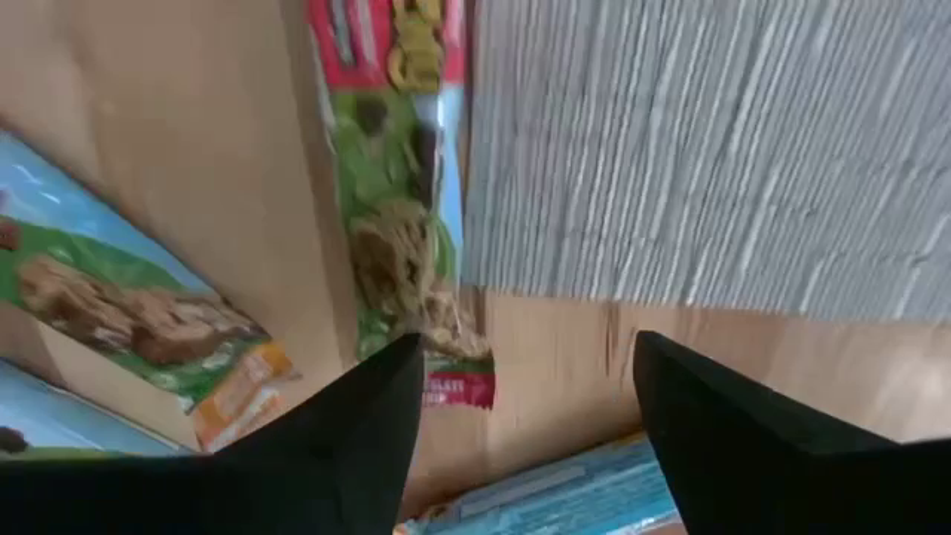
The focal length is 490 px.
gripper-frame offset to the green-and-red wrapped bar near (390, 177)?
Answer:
Left: 3.1 centimetres / up: 3.8 centimetres / forward: 0.9 centimetres
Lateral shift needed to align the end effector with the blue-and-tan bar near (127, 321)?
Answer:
Left: 10.4 centimetres
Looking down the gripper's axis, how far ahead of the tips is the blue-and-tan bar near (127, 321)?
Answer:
1.7 centimetres
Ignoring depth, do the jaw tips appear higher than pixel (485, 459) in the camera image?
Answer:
Yes
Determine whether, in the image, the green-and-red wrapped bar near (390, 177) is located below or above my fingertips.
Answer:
Above
